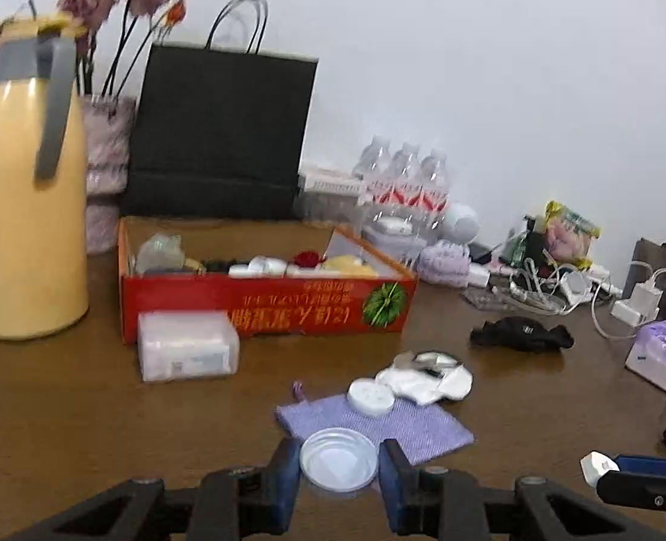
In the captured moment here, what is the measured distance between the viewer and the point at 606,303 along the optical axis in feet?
2.923

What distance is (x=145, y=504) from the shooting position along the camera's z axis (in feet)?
0.251

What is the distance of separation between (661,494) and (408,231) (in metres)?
0.624

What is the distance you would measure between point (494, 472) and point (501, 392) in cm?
14.0

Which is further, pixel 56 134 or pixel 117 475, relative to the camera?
pixel 56 134

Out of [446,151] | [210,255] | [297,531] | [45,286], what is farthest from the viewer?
[446,151]

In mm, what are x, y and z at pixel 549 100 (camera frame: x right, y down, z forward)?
(471, -398, 865)

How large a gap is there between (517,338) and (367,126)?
1.516 feet

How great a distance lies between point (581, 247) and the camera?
0.988m

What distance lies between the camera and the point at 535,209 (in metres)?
0.955

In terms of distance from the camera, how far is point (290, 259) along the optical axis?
0.654 metres

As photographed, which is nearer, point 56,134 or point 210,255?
point 56,134

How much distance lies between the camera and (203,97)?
591 mm

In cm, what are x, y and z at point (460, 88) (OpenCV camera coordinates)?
(24.4, -36.6, 80.3)

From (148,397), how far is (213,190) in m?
0.384

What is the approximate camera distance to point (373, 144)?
0.791 metres

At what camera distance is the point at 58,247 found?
0.368 m
